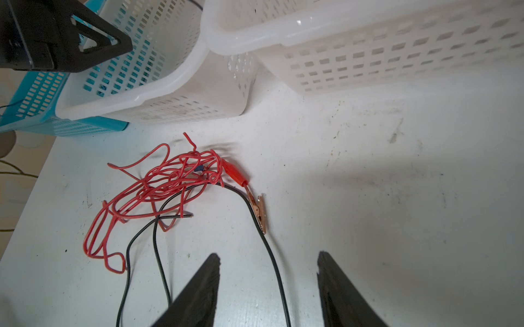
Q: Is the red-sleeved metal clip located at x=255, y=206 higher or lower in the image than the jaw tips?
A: Higher.
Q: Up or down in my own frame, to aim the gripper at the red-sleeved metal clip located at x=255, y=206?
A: Down.
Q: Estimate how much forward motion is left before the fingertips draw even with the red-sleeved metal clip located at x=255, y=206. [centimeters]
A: 8.2 cm.
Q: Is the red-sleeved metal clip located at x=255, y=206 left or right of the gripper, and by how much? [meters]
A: Left: 0.011 m.
